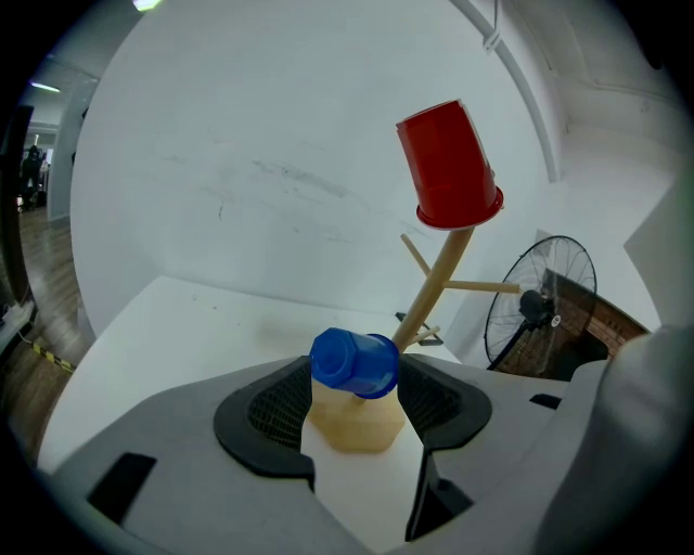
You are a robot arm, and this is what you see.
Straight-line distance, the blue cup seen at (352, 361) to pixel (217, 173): 39.1 centimeters.
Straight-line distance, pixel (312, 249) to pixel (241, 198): 18.8 centimeters.
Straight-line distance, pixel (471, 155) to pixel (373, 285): 41.6 centimeters.
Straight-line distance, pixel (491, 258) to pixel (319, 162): 89.3 centimeters.
